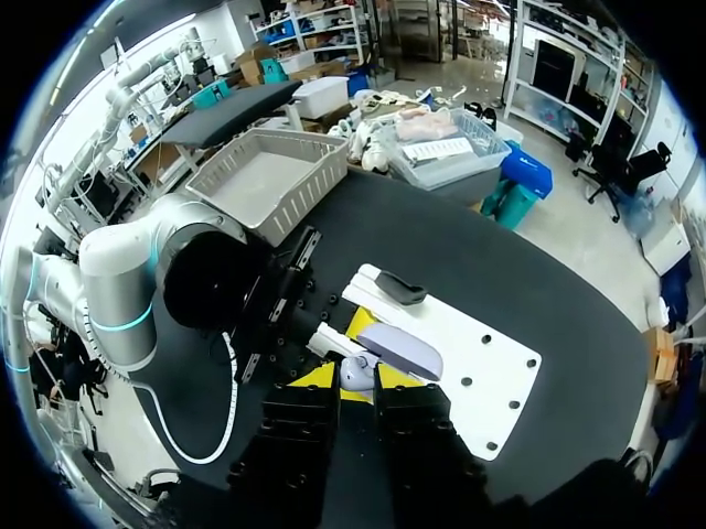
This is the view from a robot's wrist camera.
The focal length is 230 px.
Let me know the depth of the spot at column 514, row 395. (in cm) Just the number. 22.1
Compute the depth of the spot at column 418, row 194 in camera coordinates. (in cm) Just the number. 39.6
Report the depth value at the spot at column 241, row 429. (in cm) Just the number. 25.4
Now determine: the open lid located at column 403, row 348 or the spot at column 352, row 295, which is farther from the camera? spot at column 352, row 295
The spot at column 352, row 295 to the open lid located at column 403, row 348, how far? (in cm) Just the number. 21.1
Camera-to-spot at column 385, row 311 range? (in cm) Just the number. 29.9
